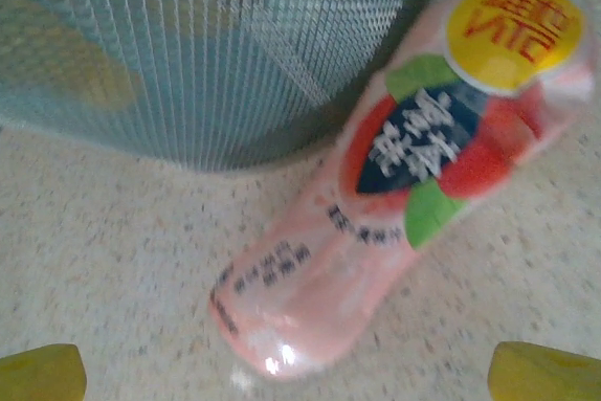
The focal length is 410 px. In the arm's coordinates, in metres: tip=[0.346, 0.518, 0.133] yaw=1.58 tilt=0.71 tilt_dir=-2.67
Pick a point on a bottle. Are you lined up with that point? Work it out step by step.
Bottle: at (488, 78)
Spot straight below the gripper: (348, 329)
Gap right in the picture ≈ 0.053 m
Gap up in the picture ≈ 0.082 m
Picture right, in the arm's axes = (cos(yaw), sin(yaw)) = (cos(1.58), sin(1.58)) = (-0.009, 1.000)
Picture up, in the arm's axes = (-sin(yaw), cos(yaw)) = (-1.000, -0.009)
Move = gap right × picture right + gap up × picture up = 0.053 × (-0.009, 1.000) + 0.082 × (-1.000, -0.009) = (-0.082, 0.052) m
New position = tip + move = (0.346, 0.518) + (-0.082, 0.052) = (0.264, 0.570) m
Distance to move = √((-0.082)² + 0.052²) = 0.097 m
Lined up (within 0.02 m)? 0.097 ≥ 0.02, so no
